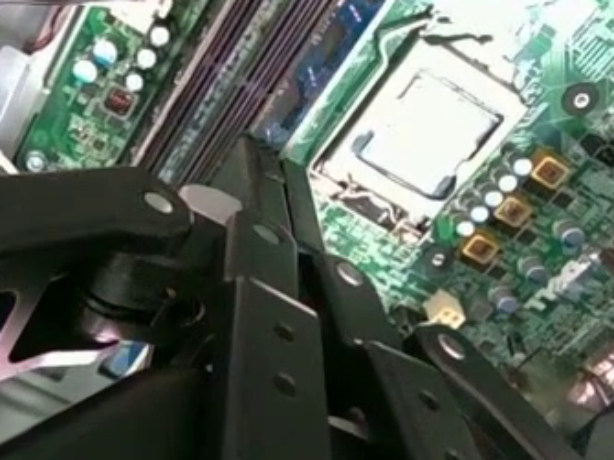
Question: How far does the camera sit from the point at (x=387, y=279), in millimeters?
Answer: 292 mm

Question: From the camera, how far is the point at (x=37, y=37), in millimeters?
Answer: 245 mm

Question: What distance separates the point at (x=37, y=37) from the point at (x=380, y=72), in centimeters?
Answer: 11.9 cm

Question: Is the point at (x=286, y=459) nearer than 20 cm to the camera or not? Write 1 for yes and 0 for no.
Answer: 1

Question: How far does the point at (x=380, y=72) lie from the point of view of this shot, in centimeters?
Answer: 24.5 cm

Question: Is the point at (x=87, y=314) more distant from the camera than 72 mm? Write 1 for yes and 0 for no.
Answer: 1

